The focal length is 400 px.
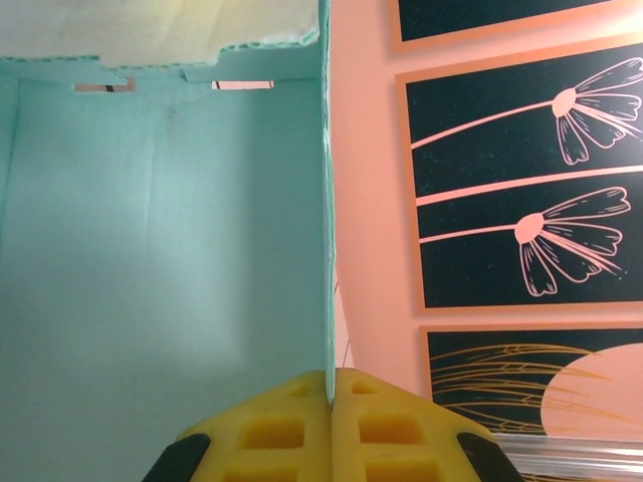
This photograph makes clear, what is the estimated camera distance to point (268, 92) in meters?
0.126

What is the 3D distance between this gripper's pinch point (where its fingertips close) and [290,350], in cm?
2.3

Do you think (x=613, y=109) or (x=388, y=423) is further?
(x=613, y=109)

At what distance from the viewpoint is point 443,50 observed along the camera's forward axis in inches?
16.84

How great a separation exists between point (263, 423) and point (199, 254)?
60 millimetres

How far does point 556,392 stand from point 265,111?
656 mm

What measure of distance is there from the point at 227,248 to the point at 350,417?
0.214ft

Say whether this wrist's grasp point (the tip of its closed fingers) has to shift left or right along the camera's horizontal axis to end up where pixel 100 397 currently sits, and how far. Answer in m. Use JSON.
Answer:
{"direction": "left", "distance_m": 0.063}

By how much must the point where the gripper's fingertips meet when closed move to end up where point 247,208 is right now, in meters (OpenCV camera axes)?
(-0.024, -0.045, 0.027)

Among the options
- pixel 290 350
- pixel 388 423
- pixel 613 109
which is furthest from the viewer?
pixel 613 109

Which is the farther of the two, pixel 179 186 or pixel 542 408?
pixel 542 408

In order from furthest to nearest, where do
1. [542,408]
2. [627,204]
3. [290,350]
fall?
1. [542,408]
2. [627,204]
3. [290,350]

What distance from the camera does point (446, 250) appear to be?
0.528 meters

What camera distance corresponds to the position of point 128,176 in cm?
11.8

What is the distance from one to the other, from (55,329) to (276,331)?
62 millimetres

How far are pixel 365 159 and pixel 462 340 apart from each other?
0.307 meters

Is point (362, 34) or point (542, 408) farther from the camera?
point (542, 408)

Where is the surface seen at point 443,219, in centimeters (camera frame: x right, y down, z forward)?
(15.8, -3.3, 51.0)

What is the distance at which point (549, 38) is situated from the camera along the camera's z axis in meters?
0.405

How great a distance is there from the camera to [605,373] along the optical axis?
0.565 m

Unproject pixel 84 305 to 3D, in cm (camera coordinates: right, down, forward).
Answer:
(-6.7, 1.7, 11.2)

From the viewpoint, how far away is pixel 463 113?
452mm

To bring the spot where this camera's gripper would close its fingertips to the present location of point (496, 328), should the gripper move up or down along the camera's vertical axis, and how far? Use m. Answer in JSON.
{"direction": "down", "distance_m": 0.086}

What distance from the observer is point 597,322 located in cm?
53.2

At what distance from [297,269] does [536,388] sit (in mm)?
623

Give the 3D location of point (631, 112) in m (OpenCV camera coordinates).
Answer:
(0.330, -0.141, 0.419)

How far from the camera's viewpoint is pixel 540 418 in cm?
62.3
